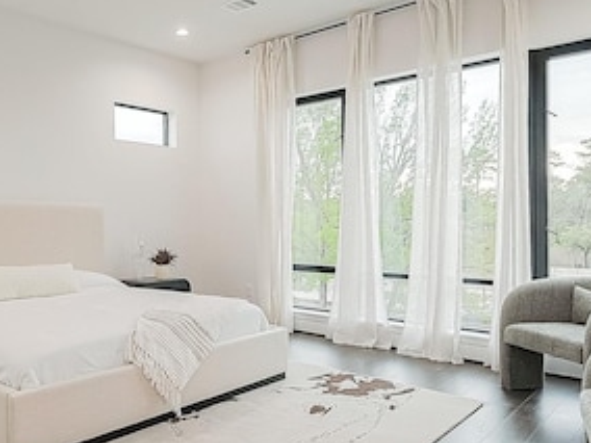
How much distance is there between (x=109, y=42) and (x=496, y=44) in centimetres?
377

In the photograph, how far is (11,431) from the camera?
8.43ft

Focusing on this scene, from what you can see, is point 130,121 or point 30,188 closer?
point 30,188

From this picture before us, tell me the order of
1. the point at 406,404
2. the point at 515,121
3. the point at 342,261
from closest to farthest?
the point at 406,404 → the point at 515,121 → the point at 342,261

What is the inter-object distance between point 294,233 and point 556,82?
2.83 meters

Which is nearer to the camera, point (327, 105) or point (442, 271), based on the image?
point (442, 271)

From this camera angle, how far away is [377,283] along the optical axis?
5619mm

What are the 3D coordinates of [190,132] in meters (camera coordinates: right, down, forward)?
(-1.33, -1.12, 6.85)

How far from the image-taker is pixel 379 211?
5.67m

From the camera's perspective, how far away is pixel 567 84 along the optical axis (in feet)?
16.1

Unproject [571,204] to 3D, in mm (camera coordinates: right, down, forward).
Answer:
(2047, -158, 4872)

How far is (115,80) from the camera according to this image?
19.3 ft

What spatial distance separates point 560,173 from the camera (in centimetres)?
491

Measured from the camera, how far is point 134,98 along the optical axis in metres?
6.11

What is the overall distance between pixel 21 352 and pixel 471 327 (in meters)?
3.81

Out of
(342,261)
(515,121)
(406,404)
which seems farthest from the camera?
(342,261)

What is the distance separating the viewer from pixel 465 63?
518cm

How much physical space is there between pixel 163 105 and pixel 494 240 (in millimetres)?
3755

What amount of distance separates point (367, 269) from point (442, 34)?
222 centimetres

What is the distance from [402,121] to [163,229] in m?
2.88

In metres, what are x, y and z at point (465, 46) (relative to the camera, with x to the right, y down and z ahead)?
(1.40, -1.52, 5.14)

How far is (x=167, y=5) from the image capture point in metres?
4.97
